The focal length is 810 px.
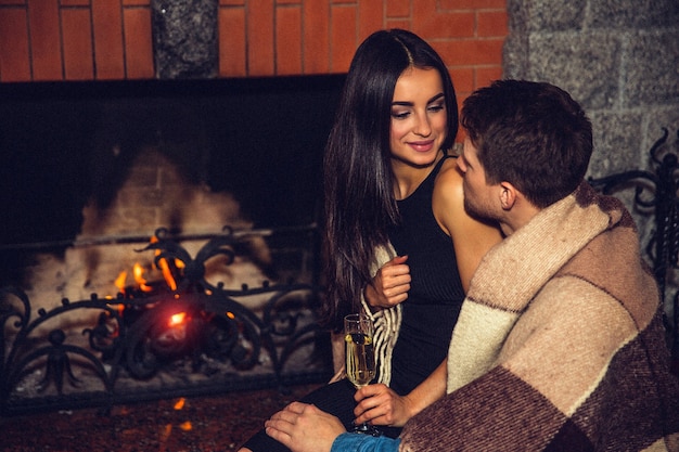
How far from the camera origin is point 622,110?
10.6 feet

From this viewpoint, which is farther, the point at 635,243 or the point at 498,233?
the point at 498,233

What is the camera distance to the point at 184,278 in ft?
10.9

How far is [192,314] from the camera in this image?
350 cm

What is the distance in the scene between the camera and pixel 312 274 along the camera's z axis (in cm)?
381

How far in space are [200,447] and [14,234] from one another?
125cm

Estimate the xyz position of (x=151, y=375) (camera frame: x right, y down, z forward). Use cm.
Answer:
(-80, 64, 347)

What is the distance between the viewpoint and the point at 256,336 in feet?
11.1

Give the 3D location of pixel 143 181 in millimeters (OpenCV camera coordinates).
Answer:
(-847, -192, 3514)

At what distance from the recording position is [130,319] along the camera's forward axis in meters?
3.63

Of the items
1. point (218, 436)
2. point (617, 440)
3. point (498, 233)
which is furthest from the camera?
point (218, 436)

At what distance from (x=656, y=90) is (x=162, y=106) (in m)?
2.03

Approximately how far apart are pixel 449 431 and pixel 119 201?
88.6 inches

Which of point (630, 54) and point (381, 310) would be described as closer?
point (381, 310)

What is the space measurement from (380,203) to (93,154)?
1514 mm

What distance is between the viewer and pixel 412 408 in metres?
2.23

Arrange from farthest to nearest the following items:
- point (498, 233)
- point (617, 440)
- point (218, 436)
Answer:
point (218, 436), point (498, 233), point (617, 440)

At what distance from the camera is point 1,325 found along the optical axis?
3.06 metres

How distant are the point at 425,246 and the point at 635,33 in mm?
1422

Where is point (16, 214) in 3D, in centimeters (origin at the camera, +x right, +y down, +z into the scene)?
(-136, -5, 342)

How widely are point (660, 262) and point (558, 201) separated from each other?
5.41 feet

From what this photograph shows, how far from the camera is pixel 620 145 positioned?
128 inches

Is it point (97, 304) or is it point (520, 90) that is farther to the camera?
point (97, 304)
